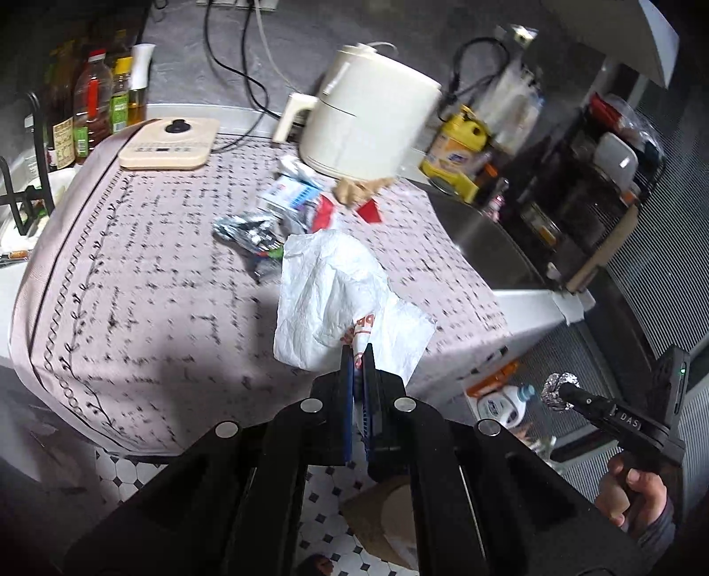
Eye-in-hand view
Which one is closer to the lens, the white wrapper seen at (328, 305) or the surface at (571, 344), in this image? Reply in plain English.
That's the white wrapper seen at (328, 305).
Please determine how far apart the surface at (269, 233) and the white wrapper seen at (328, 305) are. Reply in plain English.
Close to 0.195 meters.
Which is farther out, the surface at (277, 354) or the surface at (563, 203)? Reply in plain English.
The surface at (563, 203) is further away.
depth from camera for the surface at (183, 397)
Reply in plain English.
The depth is 0.177 meters.
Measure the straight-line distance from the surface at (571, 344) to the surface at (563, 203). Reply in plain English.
Looks like 0.499 meters.
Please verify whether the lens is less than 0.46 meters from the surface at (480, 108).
no
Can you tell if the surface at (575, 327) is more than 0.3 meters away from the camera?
yes
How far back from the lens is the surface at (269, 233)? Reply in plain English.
Its depth is about 0.294 meters.
